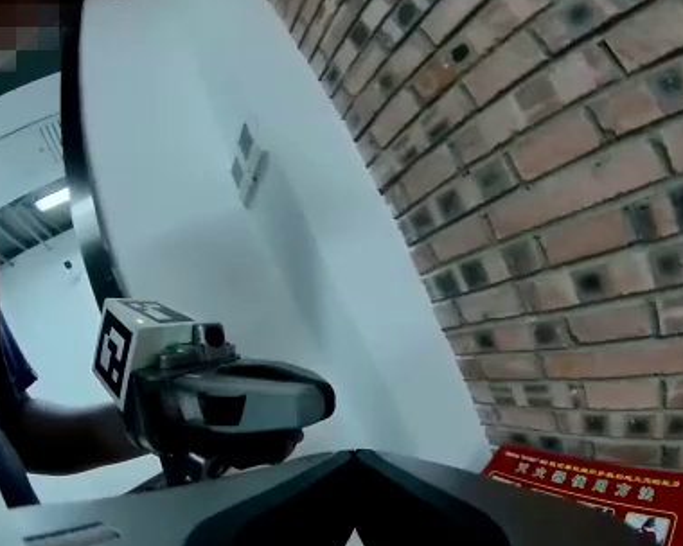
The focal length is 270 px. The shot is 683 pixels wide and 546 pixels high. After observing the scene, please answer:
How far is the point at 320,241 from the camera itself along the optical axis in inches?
19.06

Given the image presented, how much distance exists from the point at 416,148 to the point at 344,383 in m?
0.480

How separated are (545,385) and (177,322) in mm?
519

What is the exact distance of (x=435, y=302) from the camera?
0.512 metres

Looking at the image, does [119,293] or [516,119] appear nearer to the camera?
[516,119]

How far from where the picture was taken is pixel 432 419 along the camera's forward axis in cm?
48.0

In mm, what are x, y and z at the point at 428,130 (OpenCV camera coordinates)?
(137, -235, 412)

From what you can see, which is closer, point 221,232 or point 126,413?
point 126,413

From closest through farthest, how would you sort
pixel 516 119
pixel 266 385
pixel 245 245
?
1. pixel 266 385
2. pixel 516 119
3. pixel 245 245

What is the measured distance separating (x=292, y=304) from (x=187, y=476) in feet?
1.396

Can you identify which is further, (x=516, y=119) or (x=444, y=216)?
(x=444, y=216)

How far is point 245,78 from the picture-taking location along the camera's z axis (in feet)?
1.708

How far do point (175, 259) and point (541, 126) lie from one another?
0.644 metres

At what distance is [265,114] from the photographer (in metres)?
0.518

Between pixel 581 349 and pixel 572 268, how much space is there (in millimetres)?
124

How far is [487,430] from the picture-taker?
484mm

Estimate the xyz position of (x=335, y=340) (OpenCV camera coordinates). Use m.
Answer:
(-0.013, 0.132, 0.523)

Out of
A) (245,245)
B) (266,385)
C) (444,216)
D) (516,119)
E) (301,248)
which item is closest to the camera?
(266,385)

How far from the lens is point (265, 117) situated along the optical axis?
514 millimetres

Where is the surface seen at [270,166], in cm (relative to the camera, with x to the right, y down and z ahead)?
(-13.0, -19.8, 48.9)

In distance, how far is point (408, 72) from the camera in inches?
15.74

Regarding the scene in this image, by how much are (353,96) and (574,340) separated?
0.584 m

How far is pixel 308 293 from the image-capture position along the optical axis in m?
0.538
